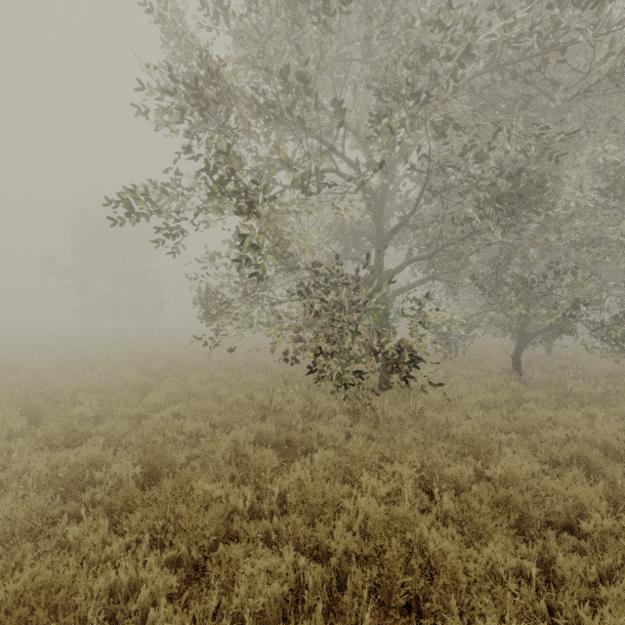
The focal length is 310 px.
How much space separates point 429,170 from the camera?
23.4ft

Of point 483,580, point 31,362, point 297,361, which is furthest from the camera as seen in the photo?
point 31,362

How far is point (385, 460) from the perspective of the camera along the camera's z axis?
5.33 meters

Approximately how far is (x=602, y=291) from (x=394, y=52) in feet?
25.8

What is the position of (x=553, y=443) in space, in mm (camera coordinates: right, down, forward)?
(4634, 2528, 6016)

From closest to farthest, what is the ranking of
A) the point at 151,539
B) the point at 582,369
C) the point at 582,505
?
the point at 151,539 → the point at 582,505 → the point at 582,369

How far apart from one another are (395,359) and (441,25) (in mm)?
5875

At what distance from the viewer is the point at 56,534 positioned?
147 inches

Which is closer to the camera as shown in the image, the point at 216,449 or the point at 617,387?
the point at 216,449

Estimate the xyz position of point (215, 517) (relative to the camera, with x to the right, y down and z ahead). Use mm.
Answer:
(-1184, 2493, 3809)

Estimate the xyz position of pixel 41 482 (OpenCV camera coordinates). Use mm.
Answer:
(-3882, 2441, 4477)

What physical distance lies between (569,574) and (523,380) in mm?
9539

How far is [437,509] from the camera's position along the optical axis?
4430 millimetres

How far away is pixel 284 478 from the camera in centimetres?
500

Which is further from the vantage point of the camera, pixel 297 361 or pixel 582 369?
pixel 582 369

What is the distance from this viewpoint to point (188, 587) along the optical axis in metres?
3.34

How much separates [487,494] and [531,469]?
132 cm

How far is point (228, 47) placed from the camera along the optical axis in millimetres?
9992

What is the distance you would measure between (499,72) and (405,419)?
8.08 m

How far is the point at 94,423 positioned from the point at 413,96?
982cm

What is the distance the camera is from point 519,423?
259 inches

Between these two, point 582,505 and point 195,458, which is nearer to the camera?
point 582,505

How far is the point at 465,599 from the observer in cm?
277
